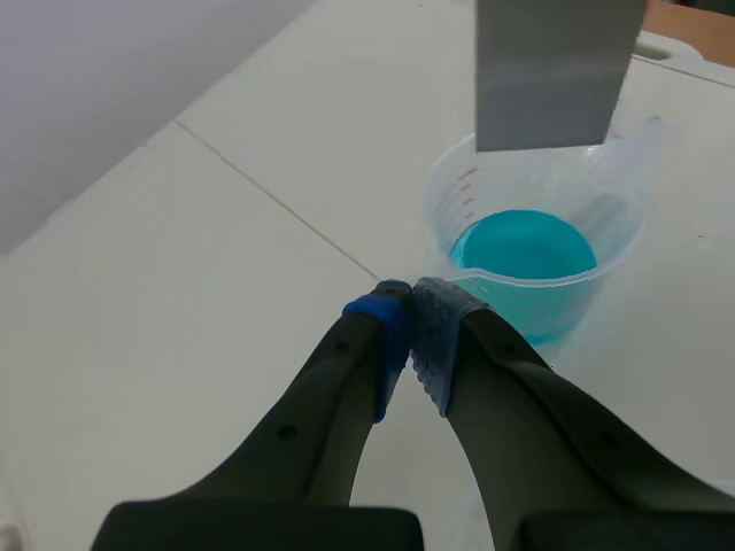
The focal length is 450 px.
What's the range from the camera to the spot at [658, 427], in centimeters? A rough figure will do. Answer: 22
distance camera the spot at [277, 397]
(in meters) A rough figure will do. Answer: 0.27
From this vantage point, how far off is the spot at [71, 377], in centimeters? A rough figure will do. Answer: 31
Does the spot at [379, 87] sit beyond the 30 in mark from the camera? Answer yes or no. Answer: No.
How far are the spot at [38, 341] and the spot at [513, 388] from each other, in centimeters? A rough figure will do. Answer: 37
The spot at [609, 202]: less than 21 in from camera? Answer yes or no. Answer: Yes.
